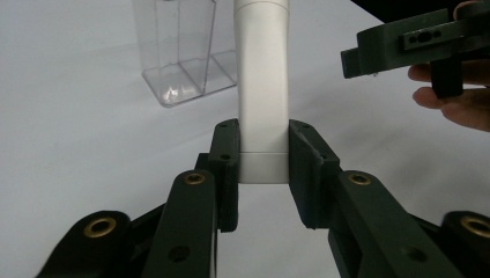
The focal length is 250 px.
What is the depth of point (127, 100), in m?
0.235
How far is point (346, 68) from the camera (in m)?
0.212
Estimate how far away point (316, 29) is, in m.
0.411
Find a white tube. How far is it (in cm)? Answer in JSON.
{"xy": [262, 92], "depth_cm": 9.1}
